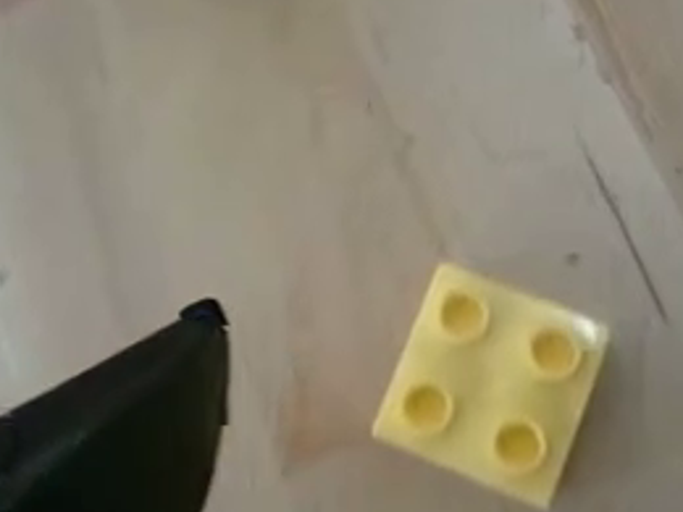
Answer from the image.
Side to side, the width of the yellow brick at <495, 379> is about 3.0 cm.
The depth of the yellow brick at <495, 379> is 13.7 cm.
